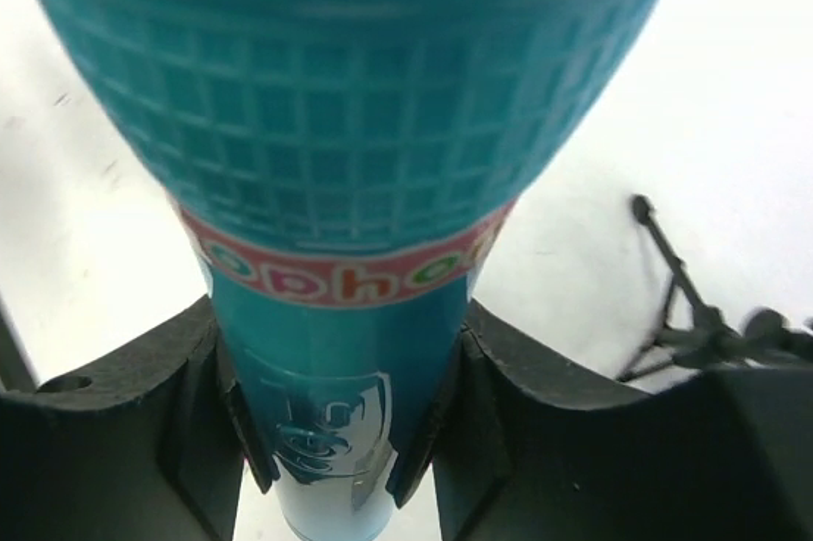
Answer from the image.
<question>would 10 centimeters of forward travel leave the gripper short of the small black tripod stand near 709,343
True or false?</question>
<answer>false</answer>
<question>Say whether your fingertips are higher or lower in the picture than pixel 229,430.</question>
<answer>higher</answer>
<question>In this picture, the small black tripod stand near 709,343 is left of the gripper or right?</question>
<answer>right</answer>
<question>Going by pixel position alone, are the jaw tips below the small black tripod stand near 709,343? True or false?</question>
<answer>false</answer>
